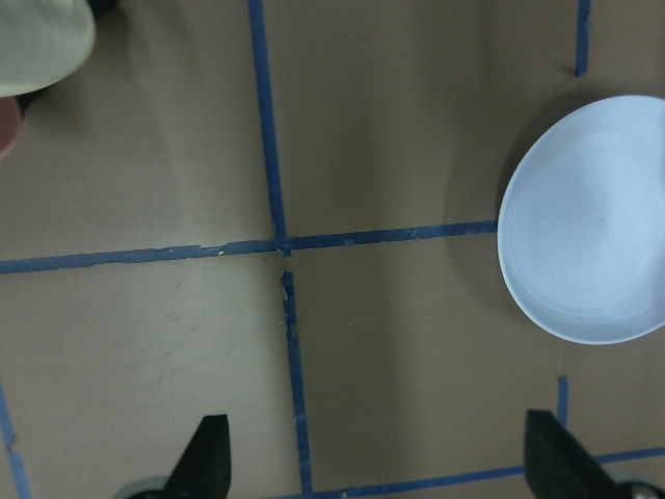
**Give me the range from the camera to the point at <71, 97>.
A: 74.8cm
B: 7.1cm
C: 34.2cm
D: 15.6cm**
C

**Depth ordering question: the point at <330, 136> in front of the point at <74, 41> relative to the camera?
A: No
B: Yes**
A

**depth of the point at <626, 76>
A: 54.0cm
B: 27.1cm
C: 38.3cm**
C

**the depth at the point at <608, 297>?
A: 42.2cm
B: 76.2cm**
A

